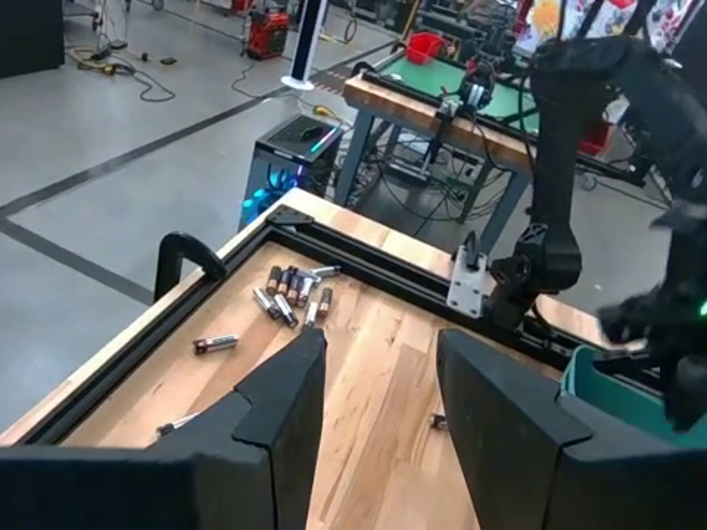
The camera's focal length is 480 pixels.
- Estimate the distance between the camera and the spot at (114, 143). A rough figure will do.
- approx. 2.5 metres
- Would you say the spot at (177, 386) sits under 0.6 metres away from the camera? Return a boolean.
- true
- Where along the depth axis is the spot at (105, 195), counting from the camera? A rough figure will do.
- approx. 2.2 metres
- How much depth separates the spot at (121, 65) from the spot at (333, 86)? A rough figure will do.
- approx. 0.9 metres
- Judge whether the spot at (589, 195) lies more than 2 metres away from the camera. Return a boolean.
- true
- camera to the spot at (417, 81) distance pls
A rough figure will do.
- approx. 1.9 metres
